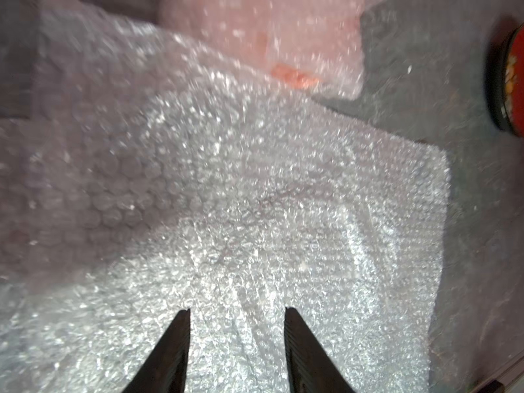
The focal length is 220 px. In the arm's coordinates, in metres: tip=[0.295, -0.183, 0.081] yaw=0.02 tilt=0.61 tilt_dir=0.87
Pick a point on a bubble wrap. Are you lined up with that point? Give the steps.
Bubble wrap: pixel (177, 187)
Where the gripper would land, going straight down: (197, 266)
Offset right in the image: about -0.014 m
Offset up in the image: about 0.053 m
Image right, in the arm's axes = (cos(yaw), sin(yaw)) = (cos(0.02), sin(0.02)) = (1.000, 0.020)
Image up, in the arm's axes = (-sin(yaw), cos(yaw)) = (-0.020, 1.000)
Move = offset right * image right + offset up * image up = -0.014 * (1.000, 0.020) + 0.053 * (-0.020, 1.000) = (-0.015, 0.053) m
New position = tip + move = (0.295, -0.183) + (-0.015, 0.053) = (0.280, -0.130) m
Length of the move = sqrt((-0.015)^2 + 0.053^2) = 0.055 m
Lined up (within 0.02 m)? 0.055 >= 0.02, so no
